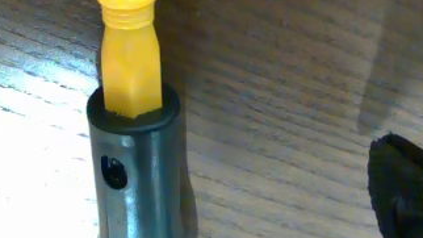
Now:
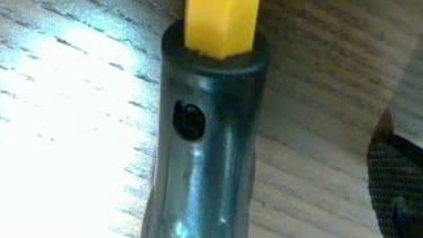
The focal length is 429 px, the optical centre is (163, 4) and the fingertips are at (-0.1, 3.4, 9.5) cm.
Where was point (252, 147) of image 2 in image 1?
[180, 182]
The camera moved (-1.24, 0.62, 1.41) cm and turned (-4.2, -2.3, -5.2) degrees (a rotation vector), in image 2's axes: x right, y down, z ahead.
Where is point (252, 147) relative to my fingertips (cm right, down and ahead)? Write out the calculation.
Same point in image 1: (180, 182)
Lens distortion: small
With the camera's turn undone = (180, 182) rotated by (4.2, 2.3, 5.2) degrees = (182, 148)
Shift in x = 182 − 252 = -70 px
Pixels from centre = 182 − 163 = 19 px
Depth = (focal length × move right − pixels from centre × move ahead) ÷ shift = (429 × (-1.24) − 19 × 1.41) ÷ (-70) = (-531.96 − 26.79) ÷ (-70) = -558.75 ÷ (-70) = 8.0 cm
Right of the camera = (x − centre x) × depth ÷ focal length = (252 − 163) × 8.0 ÷ 429 = 1.7 cm
Down from the camera = (y − centre y) × depth ÷ focal length = (147 − 4) × 8.0 ÷ 429 = 2.7 cm
From the fingertips = (right, down, depth) − fingertips = (1.7, 2.7, 8.0) − (-0.1, 3.4, 9.5) = (1.8, -0.7, -1.5) cm
Is that point where the fingertips would close? maybe
